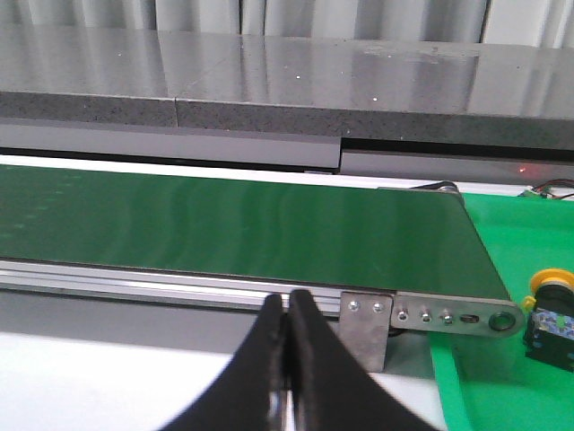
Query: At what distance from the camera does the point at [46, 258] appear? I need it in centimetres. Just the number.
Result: 31.2
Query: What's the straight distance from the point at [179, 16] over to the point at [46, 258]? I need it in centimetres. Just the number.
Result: 95.8
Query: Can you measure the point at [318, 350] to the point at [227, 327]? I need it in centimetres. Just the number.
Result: 28.6
